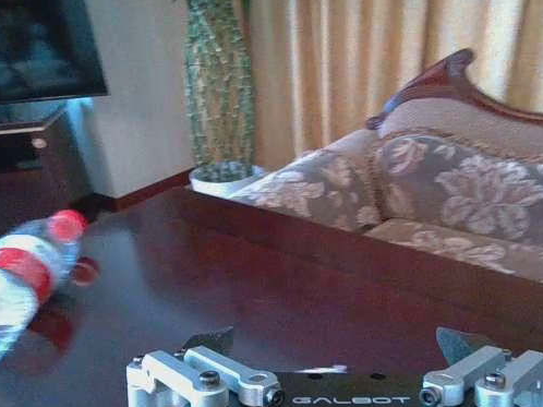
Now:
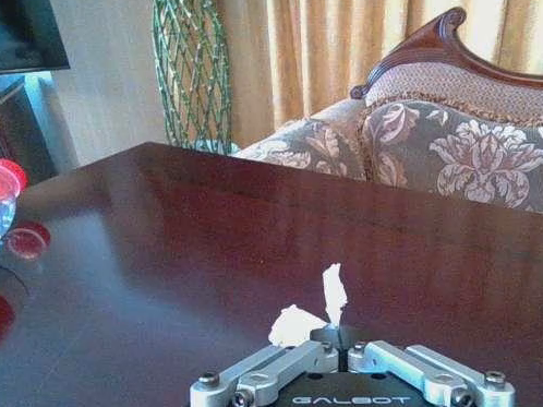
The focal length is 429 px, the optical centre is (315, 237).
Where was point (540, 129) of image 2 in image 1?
[540, 166]
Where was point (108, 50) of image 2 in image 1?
[143, 76]
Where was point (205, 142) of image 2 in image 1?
[229, 164]
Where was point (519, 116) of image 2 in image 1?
[522, 152]
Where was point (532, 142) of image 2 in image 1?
[532, 178]
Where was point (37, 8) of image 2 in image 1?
[83, 42]
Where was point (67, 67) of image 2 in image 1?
[105, 94]
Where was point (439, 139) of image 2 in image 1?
[445, 172]
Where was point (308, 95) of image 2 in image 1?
[327, 120]
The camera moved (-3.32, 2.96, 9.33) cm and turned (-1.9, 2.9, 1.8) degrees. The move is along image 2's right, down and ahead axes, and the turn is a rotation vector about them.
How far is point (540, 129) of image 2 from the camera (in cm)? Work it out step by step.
Same point in image 1: (540, 166)
Lens distortion: small
Corrected for the turn = (540, 166) rotated by (1.9, -2.9, -1.8) degrees = (512, 147)
Parallax in x = 512 − 540 = -28 px
Pixels from centre = 512 − 315 = 197 px
Depth = (focal length × move right − pixels from centre × move ahead) ÷ parallax = (429 × (-3.32) − 197 × 9.33) ÷ (-28) = (-1424.28 − 1838.01) ÷ (-28) = -3262.29 ÷ (-28) = 116.5 cm
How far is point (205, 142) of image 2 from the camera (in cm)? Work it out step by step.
Same point in image 1: (229, 164)
Lens distortion: small
Corrected for the turn = (229, 164) rotated by (1.9, -2.9, -1.8) degrees = (203, 151)
Parallax in y = 151 − 142 = 9 px, too small to triangulate
Estimated depth ≈ 193.0 cm
